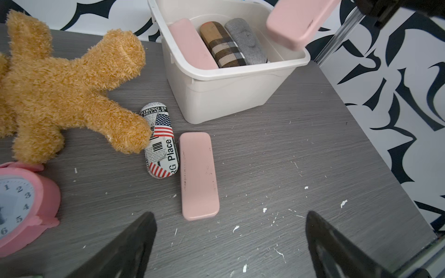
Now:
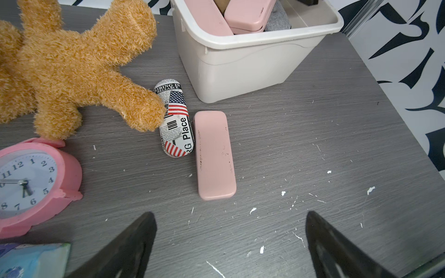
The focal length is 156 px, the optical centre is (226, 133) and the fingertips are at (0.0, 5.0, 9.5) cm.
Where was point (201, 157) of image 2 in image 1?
[185, 177]
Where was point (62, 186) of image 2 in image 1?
[39, 213]
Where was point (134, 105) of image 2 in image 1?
[121, 128]
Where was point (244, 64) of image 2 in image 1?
[227, 91]
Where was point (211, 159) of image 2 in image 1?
[195, 179]
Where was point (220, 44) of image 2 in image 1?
[205, 76]
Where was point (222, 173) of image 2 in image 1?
[206, 192]
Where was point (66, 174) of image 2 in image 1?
[43, 199]
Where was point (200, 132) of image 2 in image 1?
[185, 153]
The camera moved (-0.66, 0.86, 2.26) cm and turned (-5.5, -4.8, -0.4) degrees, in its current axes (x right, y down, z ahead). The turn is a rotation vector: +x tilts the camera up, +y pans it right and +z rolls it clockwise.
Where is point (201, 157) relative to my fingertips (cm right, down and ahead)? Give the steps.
Match in image 1: (185, 177)
Lens distortion: small
Corrected for the turn = (185, 177) rotated by (5.5, 4.8, 0.4) degrees = (199, 160)
Parallax in y = 160 − 157 = 3 px, too small to triangulate
Depth ≈ 27.9 cm
Right of the camera ≈ -4.5 cm
Down from the camera ≈ 4.0 cm
From the fingertips = (right, down, depth) − fingertips = (-4.5, 4.0, 27.9) − (0.0, 5.0, 9.5) = (-4.5, -1.0, 18.4) cm
Between the fingers? no
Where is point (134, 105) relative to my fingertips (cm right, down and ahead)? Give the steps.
Match in image 1: (121, 128)
Lens distortion: small
Corrected for the turn = (121, 128) rotated by (5.5, 4.8, 0.4) degrees = (138, 113)
Parallax in y = 113 − 105 = 8 px, too small to triangulate
Depth ≈ 25.3 cm
Right of the camera ≈ -15.0 cm
Down from the camera ≈ -4.3 cm
From the fingertips = (right, down, depth) − fingertips = (-15.0, -4.3, 25.3) − (0.0, 5.0, 9.5) = (-15.0, -9.3, 15.8) cm
Between the fingers? no
